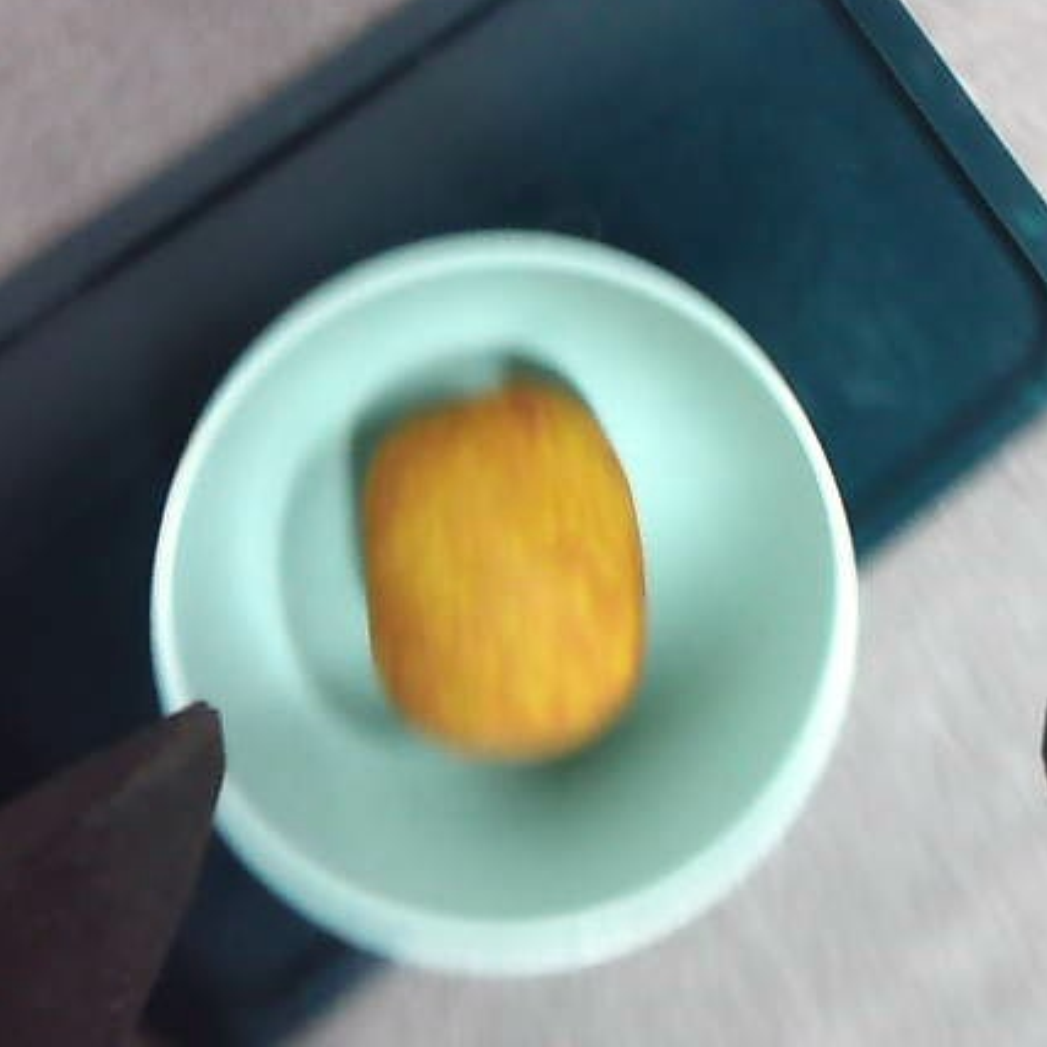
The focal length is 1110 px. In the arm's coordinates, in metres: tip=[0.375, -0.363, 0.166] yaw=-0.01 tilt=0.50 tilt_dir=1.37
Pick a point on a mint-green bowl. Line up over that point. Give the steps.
Mint-green bowl: pixel (798, 682)
Spot straight below the gripper: (598, 675)
Offset right in the image ≈ 0.039 m
Offset up in the image ≈ -0.002 m
Image right, in the arm's axes = (cos(yaw), sin(yaw)) = (cos(-0.01), sin(-0.01)) = (1.000, -0.010)
Image up, in the arm's axes = (-sin(yaw), cos(yaw)) = (0.010, 1.000)
Move = offset right × image right + offset up × image up = 0.039 × (1.000, -0.010) + (-0.002) × (0.010, 1.000) = (0.039, -0.002) m
New position = tip + move = (0.375, -0.363) + (0.039, -0.002) = (0.414, -0.365) m
Distance to move = √(0.039² + (-0.002)²) = 0.039 m
Lined up already (within 0.02 m)? 0.039 ≥ 0.02, so no
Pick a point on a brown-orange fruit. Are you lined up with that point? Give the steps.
Brown-orange fruit: pixel (503, 565)
Spot straight below the gripper: (598, 675)
Offset right in the image ≈ -0.017 m
Offset up in the image ≈ 0.021 m
Image right, in the arm's axes = (cos(yaw), sin(yaw)) = (cos(-0.01), sin(-0.01)) = (1.000, -0.010)
Image up, in the arm's axes = (-sin(yaw), cos(yaw)) = (0.010, 1.000)
Move = offset right × image right + offset up × image up = -0.017 × (1.000, -0.010) + 0.021 × (0.010, 1.000) = (-0.017, 0.021) m
New position = tip + move = (0.375, -0.363) + (-0.017, 0.021) = (0.358, -0.342) m
Distance to move = √((-0.017)² + 0.021²) = 0.027 m
Lined up (within 0.02 m)? 0.027 ≥ 0.02, so no
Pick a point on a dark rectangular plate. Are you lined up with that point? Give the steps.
Dark rectangular plate: pixel (817, 192)
Spot straight below the gripper: (598, 675)
Offset right in the image ≈ 0.056 m
Offset up in the image ≈ 0.112 m
Image right, in the arm's axes = (cos(yaw), sin(yaw)) = (cos(-0.01), sin(-0.01)) = (1.000, -0.010)
Image up, in the arm's axes = (-sin(yaw), cos(yaw)) = (0.010, 1.000)
Move = offset right × image right + offset up × image up = 0.056 × (1.000, -0.010) + 0.112 × (0.010, 1.000) = (0.057, 0.111) m
New position = tip + move = (0.375, -0.363) + (0.057, 0.111) = (0.432, -0.252) m
Distance to move = √(0.057² + 0.111²) = 0.125 m
Lined up (within 0.02 m)? 0.125 ≥ 0.02, so no
